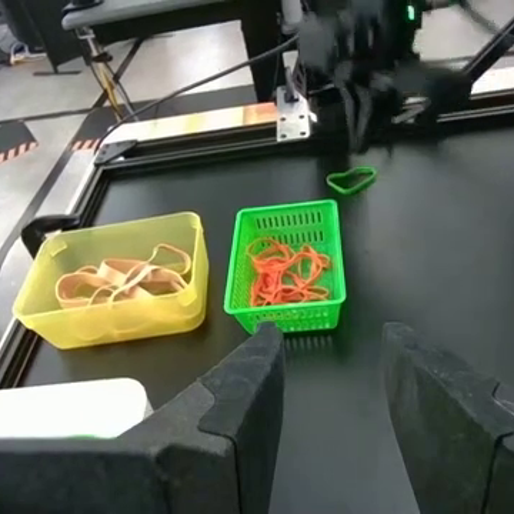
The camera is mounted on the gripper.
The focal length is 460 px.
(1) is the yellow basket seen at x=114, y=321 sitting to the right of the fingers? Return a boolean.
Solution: false
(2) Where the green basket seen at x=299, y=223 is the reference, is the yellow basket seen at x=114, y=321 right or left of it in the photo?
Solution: left
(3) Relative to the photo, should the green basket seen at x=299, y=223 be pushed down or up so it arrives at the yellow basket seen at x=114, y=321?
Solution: down
